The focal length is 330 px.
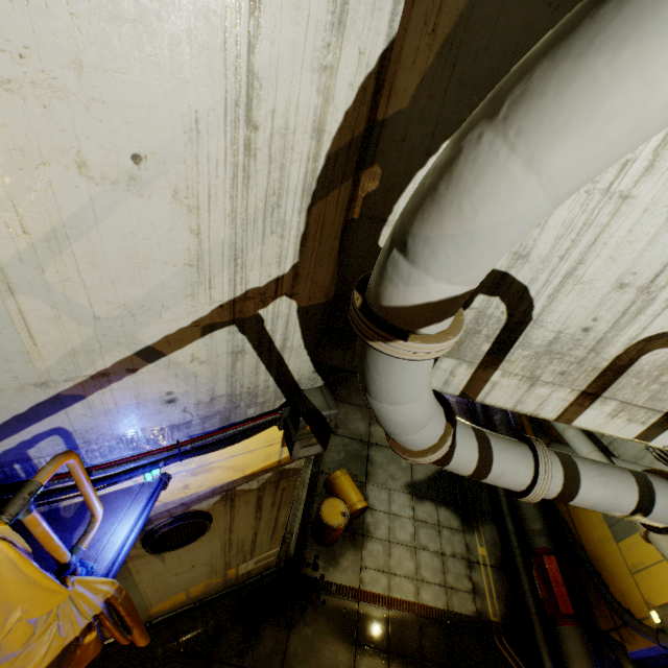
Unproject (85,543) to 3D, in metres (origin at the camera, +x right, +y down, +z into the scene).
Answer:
(-1.97, 1.65, 2.64)

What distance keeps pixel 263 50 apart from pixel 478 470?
11.6 feet

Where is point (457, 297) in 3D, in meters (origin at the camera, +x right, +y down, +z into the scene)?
(0.57, -0.17, 1.55)

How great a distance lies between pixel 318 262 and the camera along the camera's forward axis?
2.67m

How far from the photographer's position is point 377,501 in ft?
32.7

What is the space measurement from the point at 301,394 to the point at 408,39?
9.84 feet

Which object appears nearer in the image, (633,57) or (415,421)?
(633,57)

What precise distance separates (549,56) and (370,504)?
10.6 meters

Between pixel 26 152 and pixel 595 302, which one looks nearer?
pixel 26 152

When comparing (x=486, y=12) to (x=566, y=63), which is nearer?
(x=566, y=63)

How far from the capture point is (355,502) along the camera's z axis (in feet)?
29.5

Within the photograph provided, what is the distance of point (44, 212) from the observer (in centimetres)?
170

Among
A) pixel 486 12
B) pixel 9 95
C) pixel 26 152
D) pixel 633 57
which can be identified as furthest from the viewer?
pixel 486 12

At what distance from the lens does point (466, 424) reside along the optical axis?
10.4ft

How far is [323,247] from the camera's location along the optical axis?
8.53 ft

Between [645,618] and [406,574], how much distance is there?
5121mm

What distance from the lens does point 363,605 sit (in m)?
7.92

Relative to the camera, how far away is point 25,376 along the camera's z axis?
7.17 ft

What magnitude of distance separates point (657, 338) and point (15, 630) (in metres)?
5.10

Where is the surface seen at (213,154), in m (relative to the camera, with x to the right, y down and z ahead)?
(-0.68, -1.00, 1.87)

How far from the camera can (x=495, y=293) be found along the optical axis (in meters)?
2.75

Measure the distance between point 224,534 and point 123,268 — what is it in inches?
185

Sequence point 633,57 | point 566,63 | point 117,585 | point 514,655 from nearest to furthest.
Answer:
point 633,57, point 566,63, point 117,585, point 514,655
